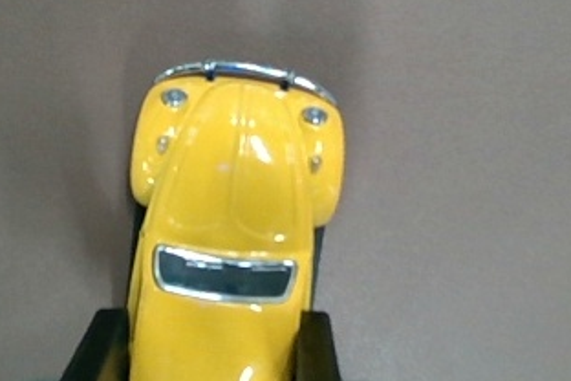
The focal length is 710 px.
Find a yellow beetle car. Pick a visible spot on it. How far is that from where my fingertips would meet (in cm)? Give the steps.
Where the fingertips would meet: pixel (215, 352), depth ≈ 16.4 cm
Yellow beetle car: pixel (240, 141), depth ≈ 14.7 cm
Ahead = object depth - fingertip depth = 14.7 - 16.4 = -1.7 cm
Right of the fingertips ≈ 0.6 cm
Down from the fingertips ≈ -5.0 cm
Distance = sqrt(ahead^2 + right^2 + down^2) = sqrt((-1.7)^2 + 0.6^2 + (-5.0)^2) = 5.3 cm
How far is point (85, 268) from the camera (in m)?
0.175
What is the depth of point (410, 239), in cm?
18.0
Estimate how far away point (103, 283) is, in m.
0.176
